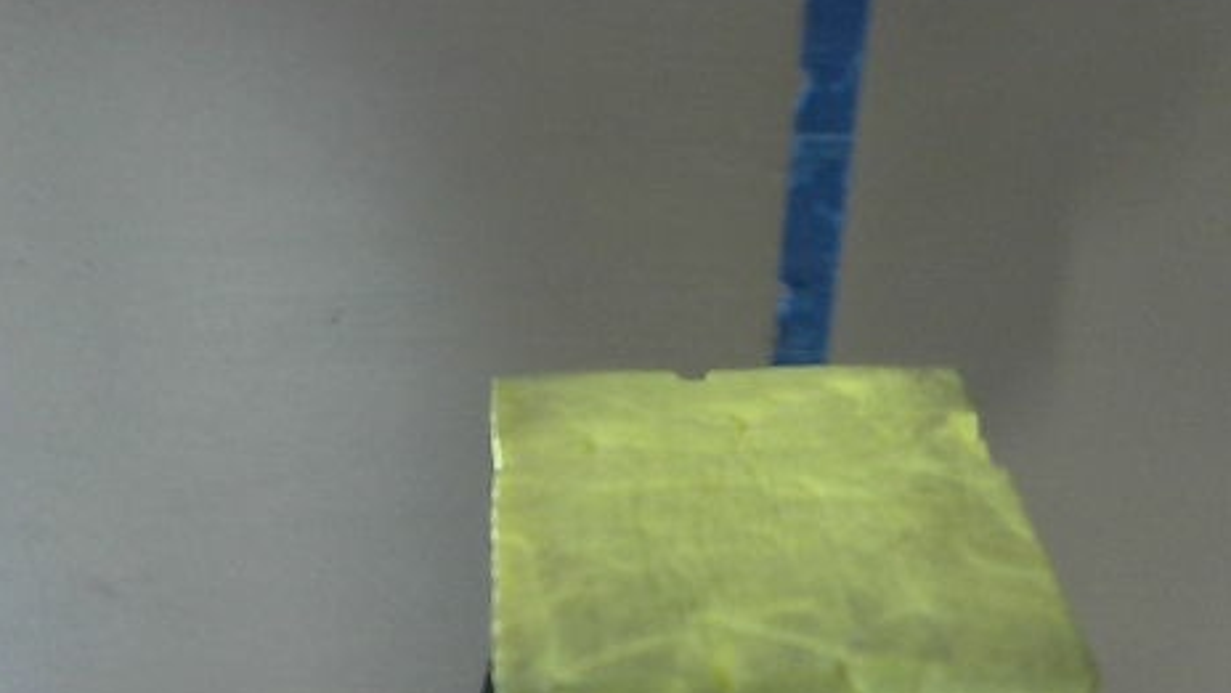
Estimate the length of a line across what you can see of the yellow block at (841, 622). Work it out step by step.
Actual size ≈ 5.6 cm
Endpoints: (494, 622), (1070, 622)
Size in the image = 1070 − 494 = 576 px
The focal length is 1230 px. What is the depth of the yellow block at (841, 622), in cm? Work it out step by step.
Distance = focal length × actual size ÷ size in the image = 1230 × 5.6 ÷ 576 = 12.0 cm
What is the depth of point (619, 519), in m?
0.133
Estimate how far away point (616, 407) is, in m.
0.154
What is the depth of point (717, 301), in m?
0.207
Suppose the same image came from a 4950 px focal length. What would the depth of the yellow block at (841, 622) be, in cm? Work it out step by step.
Distance = focal length × actual size ÷ size in the image = 4950 × 5.6 ÷ 576 = 48.1 cm
